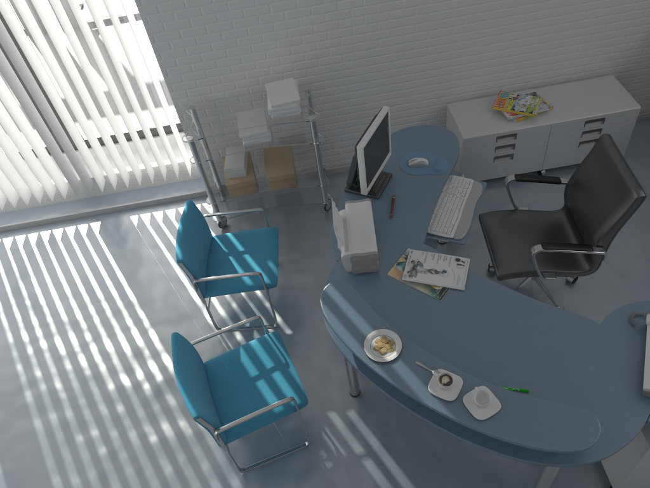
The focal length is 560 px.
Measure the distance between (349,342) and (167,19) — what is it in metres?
2.35

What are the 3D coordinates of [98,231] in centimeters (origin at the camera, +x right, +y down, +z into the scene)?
(-176, -10, 436)

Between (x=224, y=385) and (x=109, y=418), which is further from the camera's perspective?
(x=109, y=418)

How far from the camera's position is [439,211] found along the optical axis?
3088 mm

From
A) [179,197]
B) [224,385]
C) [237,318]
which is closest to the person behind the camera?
[224,385]

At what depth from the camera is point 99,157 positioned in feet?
13.8

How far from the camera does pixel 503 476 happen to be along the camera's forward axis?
2.82m

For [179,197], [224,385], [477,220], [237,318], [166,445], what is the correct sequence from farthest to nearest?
[179,197], [477,220], [237,318], [166,445], [224,385]

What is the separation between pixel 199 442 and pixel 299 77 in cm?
242

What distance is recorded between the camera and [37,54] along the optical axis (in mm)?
4113

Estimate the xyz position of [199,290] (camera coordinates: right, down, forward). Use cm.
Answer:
(-73, 27, 329)

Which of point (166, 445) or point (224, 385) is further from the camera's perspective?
point (166, 445)

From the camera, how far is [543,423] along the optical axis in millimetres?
2068

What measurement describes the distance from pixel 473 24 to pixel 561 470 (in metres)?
2.75

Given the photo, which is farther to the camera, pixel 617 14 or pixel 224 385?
pixel 617 14

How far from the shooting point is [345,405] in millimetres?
3169

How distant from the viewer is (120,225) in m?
4.38

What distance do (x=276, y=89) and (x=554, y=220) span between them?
1916mm

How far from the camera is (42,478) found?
3.10m

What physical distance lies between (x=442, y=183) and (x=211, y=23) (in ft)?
5.76

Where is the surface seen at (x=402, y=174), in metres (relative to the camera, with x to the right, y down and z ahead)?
(0.45, -0.40, 3.26)

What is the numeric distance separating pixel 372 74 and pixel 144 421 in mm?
2681

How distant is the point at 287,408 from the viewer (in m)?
2.77
